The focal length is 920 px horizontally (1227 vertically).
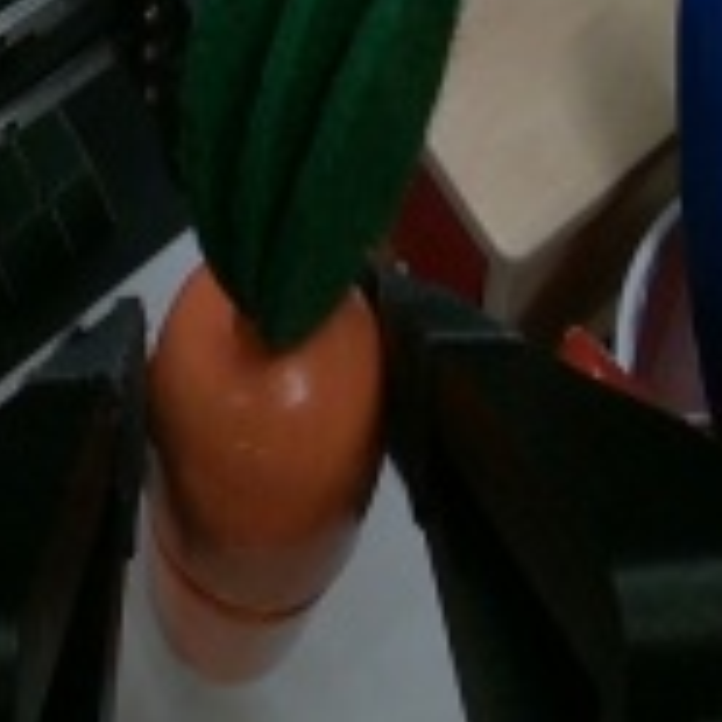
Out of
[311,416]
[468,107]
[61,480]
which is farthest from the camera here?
[468,107]

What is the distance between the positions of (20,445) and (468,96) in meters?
0.206

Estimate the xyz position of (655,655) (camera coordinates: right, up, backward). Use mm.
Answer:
(23, -17, -78)

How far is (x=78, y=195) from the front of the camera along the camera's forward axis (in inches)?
14.27

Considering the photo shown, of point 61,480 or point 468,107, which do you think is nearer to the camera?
point 61,480

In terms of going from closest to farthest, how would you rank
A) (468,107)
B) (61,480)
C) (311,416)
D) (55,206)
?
1. (61,480)
2. (311,416)
3. (468,107)
4. (55,206)

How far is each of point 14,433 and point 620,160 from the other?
0.693ft

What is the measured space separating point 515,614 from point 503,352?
24mm

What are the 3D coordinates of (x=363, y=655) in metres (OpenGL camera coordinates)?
(0.000, -0.075, -0.330)

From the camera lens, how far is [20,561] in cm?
7.8

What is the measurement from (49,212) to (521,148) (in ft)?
0.629

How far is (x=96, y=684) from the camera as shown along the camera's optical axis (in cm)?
11.0

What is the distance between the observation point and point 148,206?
0.392 metres

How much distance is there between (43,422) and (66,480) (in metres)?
0.012

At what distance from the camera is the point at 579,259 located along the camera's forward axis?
0.950ft

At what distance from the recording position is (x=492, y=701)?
0.115m

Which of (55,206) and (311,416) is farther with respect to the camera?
(55,206)

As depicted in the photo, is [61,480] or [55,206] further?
[55,206]

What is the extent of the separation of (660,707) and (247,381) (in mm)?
60

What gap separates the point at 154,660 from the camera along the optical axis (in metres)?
0.330

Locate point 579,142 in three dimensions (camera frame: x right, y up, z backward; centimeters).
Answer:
(6.2, 4.7, -27.1)

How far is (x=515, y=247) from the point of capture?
26.3cm

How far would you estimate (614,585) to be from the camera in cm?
8.0
